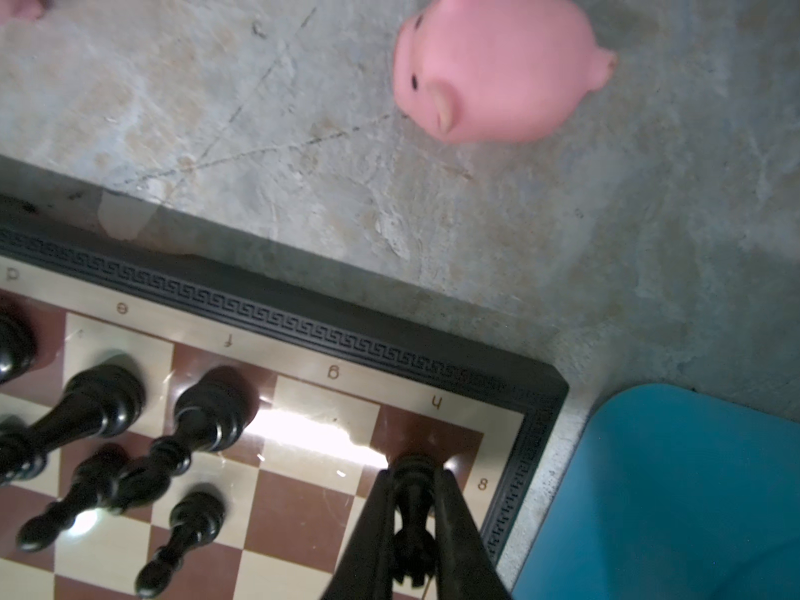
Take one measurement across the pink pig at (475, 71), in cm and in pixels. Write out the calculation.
Actual span ~ 4.8 cm
Edges: (393, 71), (612, 71)
Span in the image = 612 - 393 = 219 px
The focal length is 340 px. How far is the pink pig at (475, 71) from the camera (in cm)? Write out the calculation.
Distance from the camera = focal length * actual span / span in the image = 340 * 4.8 / 219 = 7.5 cm
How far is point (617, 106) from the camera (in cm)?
9.5
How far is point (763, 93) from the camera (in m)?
0.093
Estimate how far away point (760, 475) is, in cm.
7.6
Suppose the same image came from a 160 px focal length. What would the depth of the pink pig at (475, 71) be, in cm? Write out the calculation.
Distance from the camera = focal length * actual span / span in the image = 160 * 4.8 / 219 = 3.5 cm
